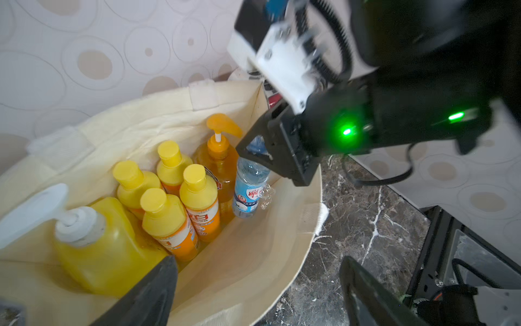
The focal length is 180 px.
Prompt: Which side should I shove the dish soap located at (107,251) from, left or right, so it slides out of the frame across the closer side edge?
Options: right | left
Response: right

Prompt: In a selfie-style mirrored version of this photo, is the dish soap on the right side?
Options: no | yes
Response: yes

Prompt: If I rotate the picture 90 degrees clockwise, is the gripper above or below the white pump?
Options: above | below
Response: below

Prompt: If I crop the image to keep only what lies left of the gripper, will the white pump still be in the crop?
Options: no | yes
Response: yes

